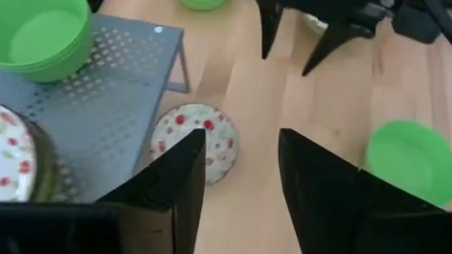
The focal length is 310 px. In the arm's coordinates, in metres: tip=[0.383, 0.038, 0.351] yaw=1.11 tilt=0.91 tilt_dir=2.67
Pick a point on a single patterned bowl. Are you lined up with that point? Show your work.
Single patterned bowl: at (220, 144)
Going straight down, the gripper lands at: (211, 247)
Gap right in the image ≈ 0.016 m
Gap up in the image ≈ 0.137 m
Image right, in the arm's axes = (cos(yaw), sin(yaw)) = (cos(1.11), sin(1.11)) = (0.445, 0.896)
Image up, in the arm's axes = (-sin(yaw), cos(yaw)) = (-0.896, 0.445)
Move = gap right * image right + gap up * image up = 0.016 * (0.445, 0.896) + 0.137 * (-0.896, 0.445) = (-0.116, 0.075) m
Target = tip + move = (0.383, 0.038) + (-0.116, 0.075) = (0.267, 0.113) m
Distance to move = sqrt((-0.116)^2 + 0.075^2) = 0.138 m
Lined up (within 0.02 m)? 0.138 >= 0.02, so no
